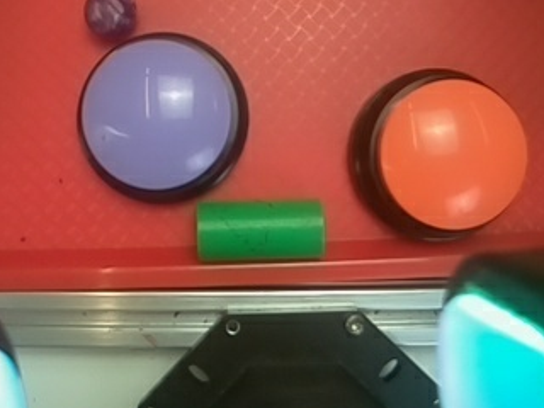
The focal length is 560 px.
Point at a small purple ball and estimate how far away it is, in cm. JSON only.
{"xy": [111, 12], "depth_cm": 28.3}
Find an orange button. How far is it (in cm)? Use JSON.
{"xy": [447, 152], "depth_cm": 26.5}
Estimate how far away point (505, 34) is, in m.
0.302
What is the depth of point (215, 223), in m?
0.271
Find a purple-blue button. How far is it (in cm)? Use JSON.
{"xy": [160, 116], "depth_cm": 26.5}
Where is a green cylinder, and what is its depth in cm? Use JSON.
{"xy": [260, 230], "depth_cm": 27.0}
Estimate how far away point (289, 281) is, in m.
0.276
